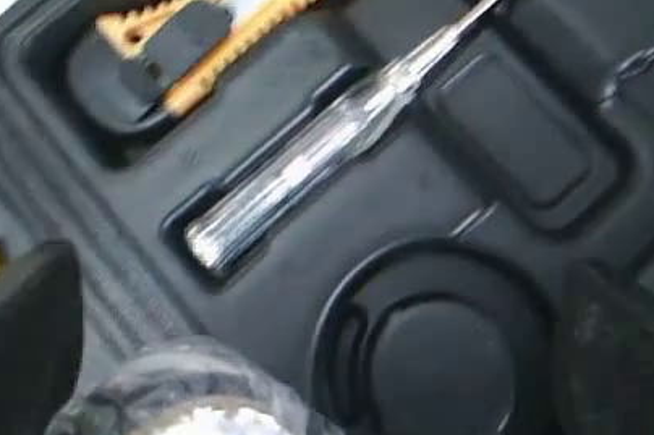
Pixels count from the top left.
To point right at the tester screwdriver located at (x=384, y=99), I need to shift 0.022 m right and 0.002 m up.
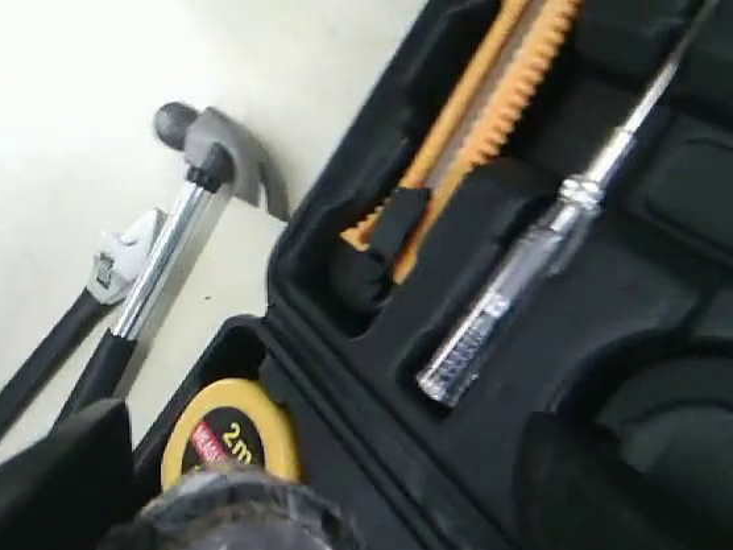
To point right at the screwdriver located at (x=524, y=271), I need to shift 0.055 m right and 0.019 m up.
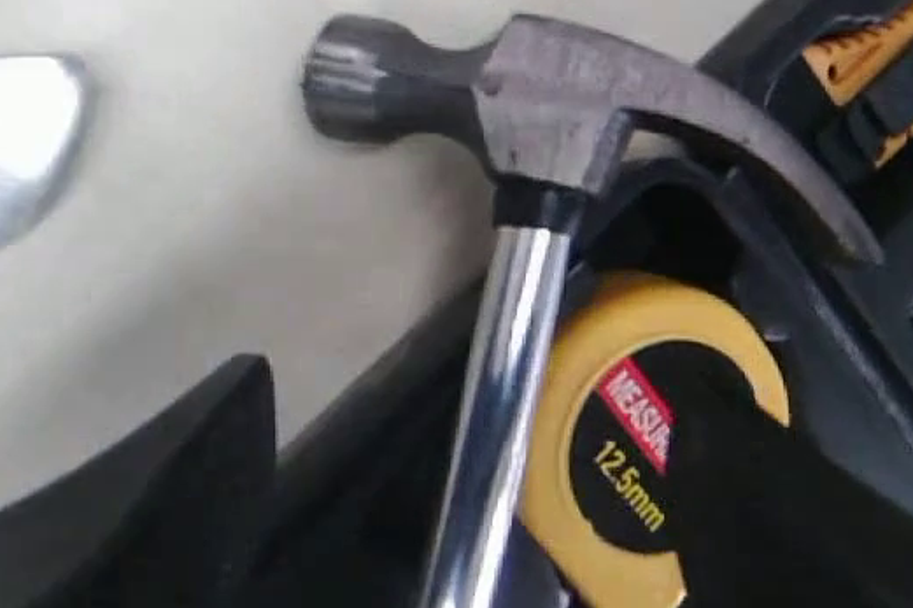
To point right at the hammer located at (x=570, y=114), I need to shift 0.016 m right and 0.042 m up.
